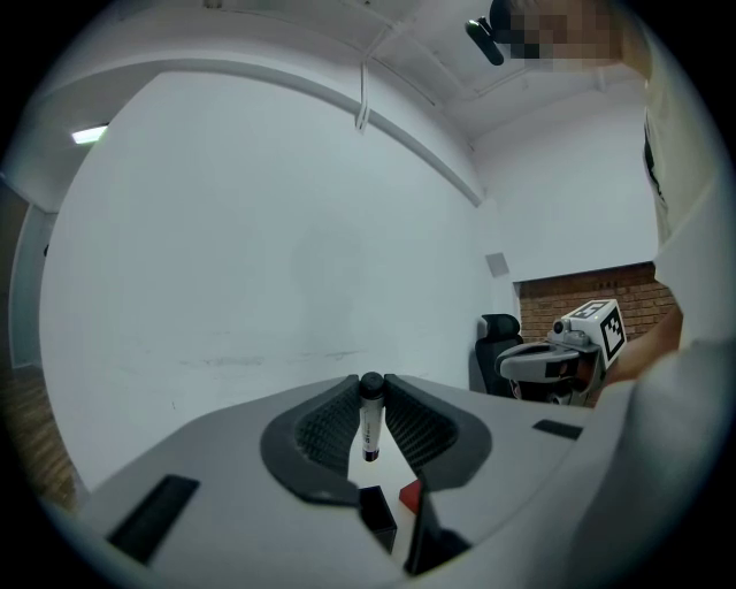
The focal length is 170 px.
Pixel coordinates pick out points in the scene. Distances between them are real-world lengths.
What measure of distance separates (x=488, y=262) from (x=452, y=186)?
66.8cm

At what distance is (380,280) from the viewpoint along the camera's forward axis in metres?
0.590

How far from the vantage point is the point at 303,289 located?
1.448 feet

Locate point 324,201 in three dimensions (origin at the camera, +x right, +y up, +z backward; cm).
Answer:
(-13.7, 28.4, -50.0)

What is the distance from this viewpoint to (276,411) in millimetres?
63

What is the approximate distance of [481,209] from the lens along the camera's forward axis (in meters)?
1.287

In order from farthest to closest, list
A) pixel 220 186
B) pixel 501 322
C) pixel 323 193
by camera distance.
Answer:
pixel 501 322 → pixel 323 193 → pixel 220 186

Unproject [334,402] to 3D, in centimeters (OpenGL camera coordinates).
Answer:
(-1.8, -5.9, -8.2)

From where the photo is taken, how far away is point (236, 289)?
348mm

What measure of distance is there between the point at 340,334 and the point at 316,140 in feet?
2.230

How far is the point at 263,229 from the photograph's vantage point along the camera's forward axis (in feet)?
1.289

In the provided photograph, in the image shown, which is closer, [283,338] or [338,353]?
[283,338]

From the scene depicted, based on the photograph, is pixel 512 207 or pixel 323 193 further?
pixel 512 207

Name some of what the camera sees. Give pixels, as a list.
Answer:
- black pen holder (375, 519)

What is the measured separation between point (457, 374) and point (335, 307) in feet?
2.529

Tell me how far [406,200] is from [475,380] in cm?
114.5

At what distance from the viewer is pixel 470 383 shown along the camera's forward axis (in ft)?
3.006

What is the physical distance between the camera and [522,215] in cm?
111.6
